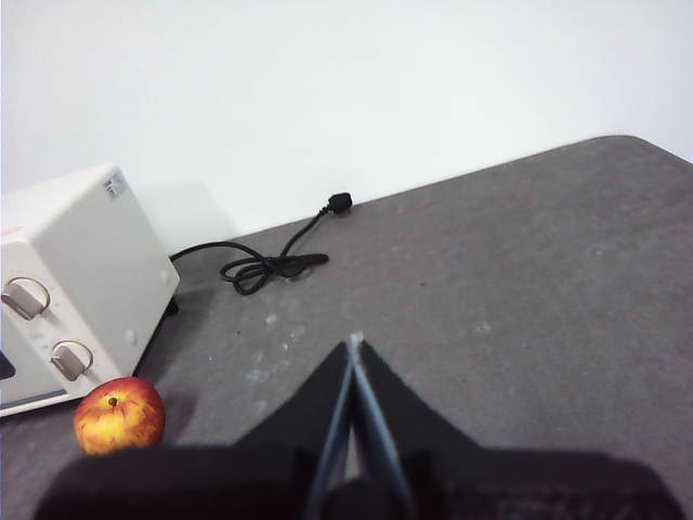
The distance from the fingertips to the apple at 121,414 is 14 inches.
